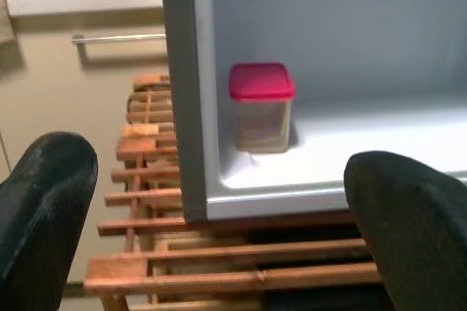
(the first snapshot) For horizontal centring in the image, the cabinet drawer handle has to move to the right.
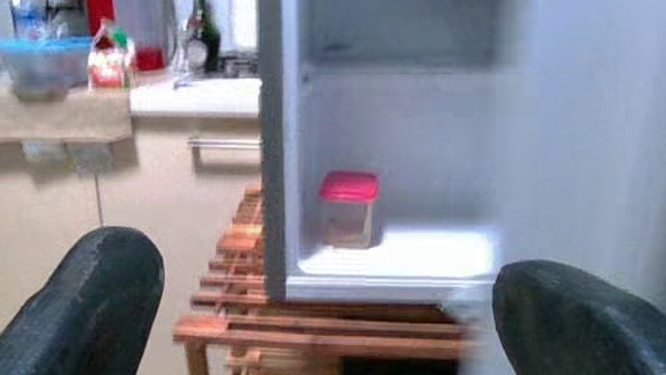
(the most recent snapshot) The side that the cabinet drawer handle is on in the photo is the left.
